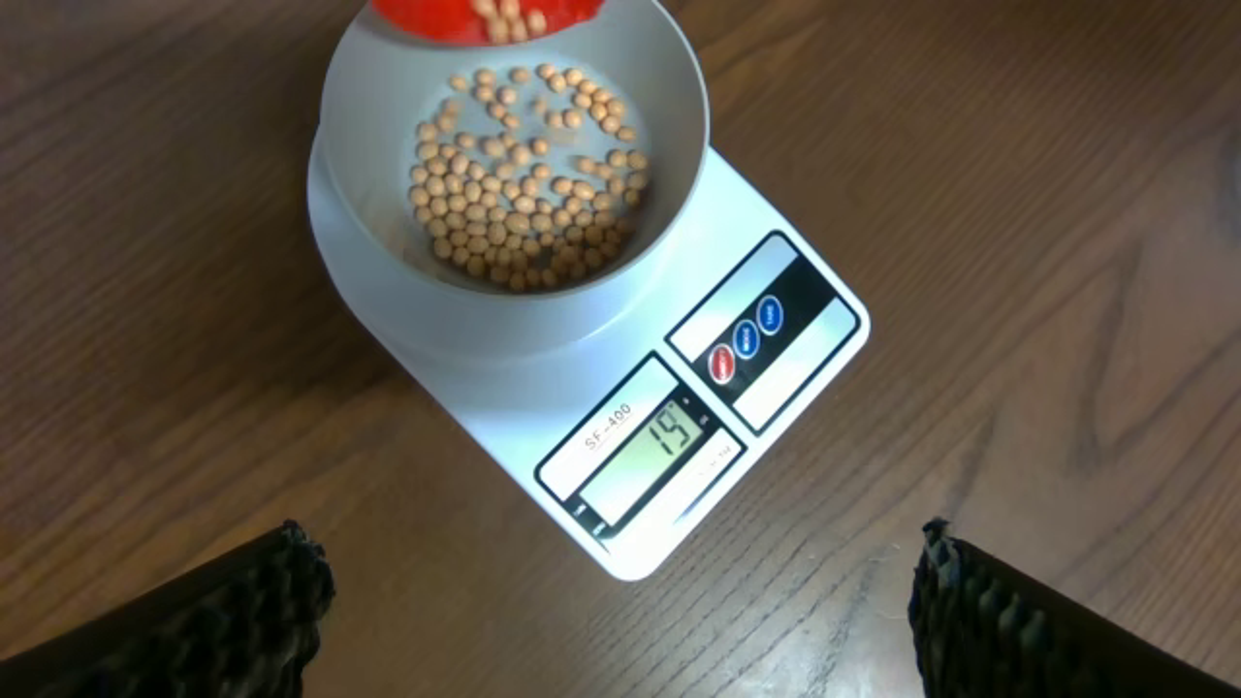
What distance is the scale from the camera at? 24.8 centimetres
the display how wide 1.9 centimetres
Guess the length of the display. 5.1 centimetres
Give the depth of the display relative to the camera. 24.9 centimetres
